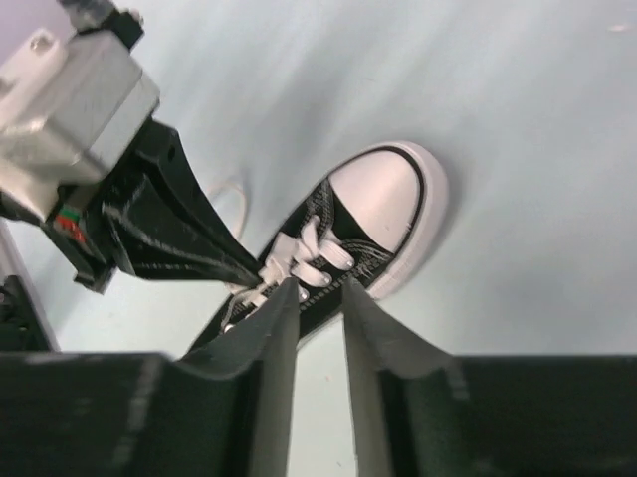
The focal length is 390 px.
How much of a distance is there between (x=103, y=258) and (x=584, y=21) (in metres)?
0.295

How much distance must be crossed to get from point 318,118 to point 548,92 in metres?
0.161

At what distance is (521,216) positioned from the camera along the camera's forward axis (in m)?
0.226

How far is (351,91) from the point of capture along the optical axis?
298 millimetres

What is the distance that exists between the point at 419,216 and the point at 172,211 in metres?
0.133

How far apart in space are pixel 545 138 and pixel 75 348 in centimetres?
50.0

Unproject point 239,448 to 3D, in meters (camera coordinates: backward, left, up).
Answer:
(-0.066, 0.014, -0.036)

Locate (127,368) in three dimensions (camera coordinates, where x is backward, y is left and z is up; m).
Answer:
(-0.034, 0.017, -0.011)

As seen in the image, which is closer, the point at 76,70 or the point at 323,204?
the point at 76,70

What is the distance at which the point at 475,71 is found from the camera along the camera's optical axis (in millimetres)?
252

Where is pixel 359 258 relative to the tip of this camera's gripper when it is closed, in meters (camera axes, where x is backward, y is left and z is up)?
(-0.078, -0.023, 0.007)

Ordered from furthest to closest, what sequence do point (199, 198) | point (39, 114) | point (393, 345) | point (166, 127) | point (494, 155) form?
1. point (494, 155)
2. point (199, 198)
3. point (166, 127)
4. point (39, 114)
5. point (393, 345)

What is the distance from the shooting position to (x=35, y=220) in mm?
181

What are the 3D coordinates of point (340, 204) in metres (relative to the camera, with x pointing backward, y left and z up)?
(-0.239, -0.011, 0.023)

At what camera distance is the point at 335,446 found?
0.265 meters

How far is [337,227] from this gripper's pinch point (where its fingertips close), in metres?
0.091

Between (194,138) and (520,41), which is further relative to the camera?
(194,138)

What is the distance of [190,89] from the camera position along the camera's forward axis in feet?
1.308

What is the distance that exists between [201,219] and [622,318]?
0.739 feet

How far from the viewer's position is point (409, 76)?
10.83 inches

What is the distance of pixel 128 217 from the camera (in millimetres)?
167

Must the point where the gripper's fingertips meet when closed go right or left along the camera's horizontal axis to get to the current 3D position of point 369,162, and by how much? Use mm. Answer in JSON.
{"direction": "right", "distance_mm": 30}

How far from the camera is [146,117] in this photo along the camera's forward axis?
5.27 inches

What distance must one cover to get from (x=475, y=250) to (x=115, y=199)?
0.644ft

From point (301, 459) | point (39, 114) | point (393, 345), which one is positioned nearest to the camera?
point (393, 345)

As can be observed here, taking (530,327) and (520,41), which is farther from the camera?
(520,41)

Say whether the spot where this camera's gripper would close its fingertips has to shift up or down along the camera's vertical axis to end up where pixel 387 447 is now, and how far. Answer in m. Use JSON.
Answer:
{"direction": "down", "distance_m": 0.019}
